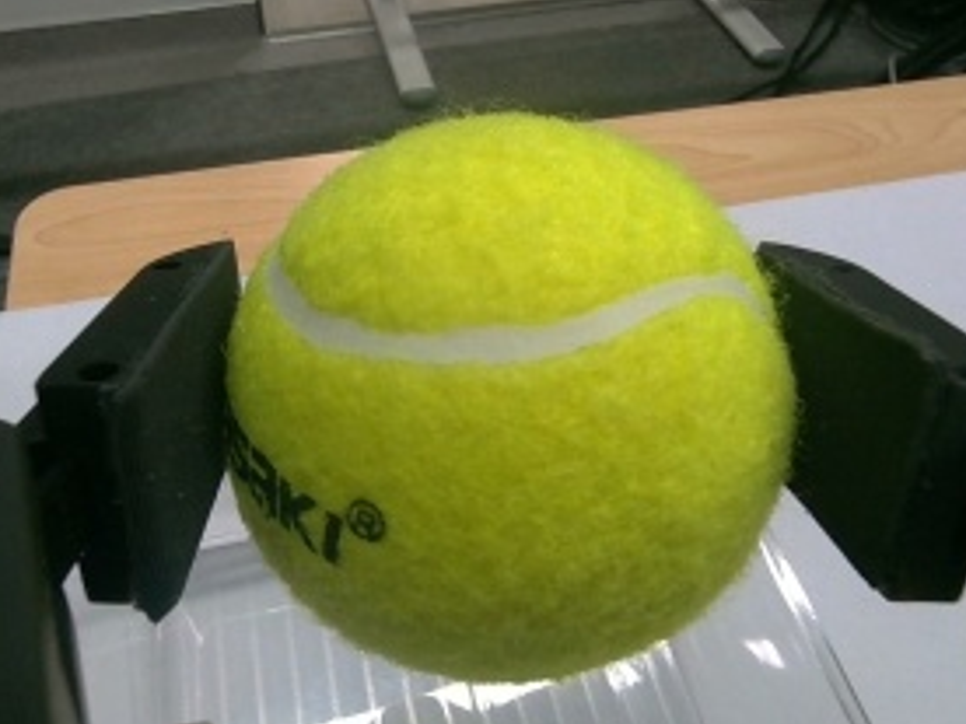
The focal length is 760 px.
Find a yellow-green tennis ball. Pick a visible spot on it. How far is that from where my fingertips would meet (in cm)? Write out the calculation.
Where the fingertips would meet: pixel (478, 327), depth ≈ 10.8 cm
Yellow-green tennis ball: pixel (512, 386), depth ≈ 7.6 cm
Forward = object depth - fingertip depth = 7.6 - 10.8 = -3.2 cm
Right of the fingertips ≈ 0.2 cm
Down from the fingertips ≈ 0.7 cm
Total distance = √(forward² + right² + down²) = √((-3.2)² + 0.2² + 0.7²) = 3.3 cm
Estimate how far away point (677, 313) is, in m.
0.080
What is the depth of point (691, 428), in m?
0.079
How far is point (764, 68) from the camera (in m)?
1.681
